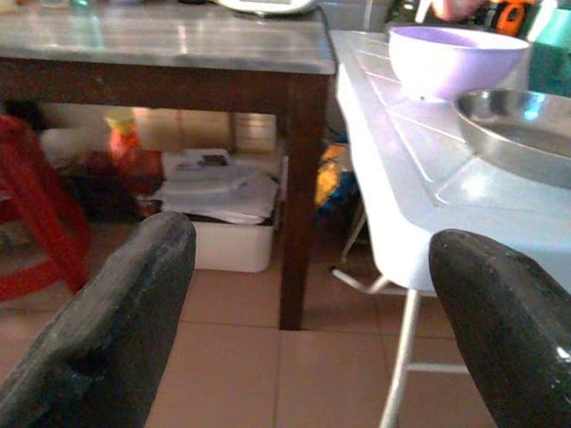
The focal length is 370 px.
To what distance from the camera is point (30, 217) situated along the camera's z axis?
2.735 feet

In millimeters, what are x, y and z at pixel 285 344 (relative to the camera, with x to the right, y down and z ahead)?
(-13, 323, 897)

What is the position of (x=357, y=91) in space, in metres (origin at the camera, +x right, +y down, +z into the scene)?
(0.079, -0.144, 0.425)

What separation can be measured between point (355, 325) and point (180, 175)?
625 millimetres

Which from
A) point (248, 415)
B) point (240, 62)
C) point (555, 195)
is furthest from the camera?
point (248, 415)

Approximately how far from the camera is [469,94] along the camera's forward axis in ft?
1.084

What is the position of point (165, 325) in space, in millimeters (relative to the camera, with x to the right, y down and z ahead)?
(-27, 24, 79)

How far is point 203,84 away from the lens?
0.556 meters

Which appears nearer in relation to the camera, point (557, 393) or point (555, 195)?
point (557, 393)

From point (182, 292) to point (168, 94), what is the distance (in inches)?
21.55

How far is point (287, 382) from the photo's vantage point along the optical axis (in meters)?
0.830

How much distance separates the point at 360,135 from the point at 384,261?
15.0 cm

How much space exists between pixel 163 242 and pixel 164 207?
2.990 ft

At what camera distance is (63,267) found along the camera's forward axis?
0.913 m

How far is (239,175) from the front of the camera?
3.379ft

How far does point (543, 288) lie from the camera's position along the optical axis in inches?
2.63

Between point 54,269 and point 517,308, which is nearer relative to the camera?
point 517,308

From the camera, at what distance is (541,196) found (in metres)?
0.247

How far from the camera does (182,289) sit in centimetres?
9.0

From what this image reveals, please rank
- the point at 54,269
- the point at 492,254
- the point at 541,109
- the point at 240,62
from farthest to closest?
the point at 54,269 > the point at 240,62 > the point at 541,109 > the point at 492,254

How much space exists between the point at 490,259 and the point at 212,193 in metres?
0.919

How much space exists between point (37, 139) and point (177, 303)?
3.260 ft

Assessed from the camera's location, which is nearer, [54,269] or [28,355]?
[28,355]
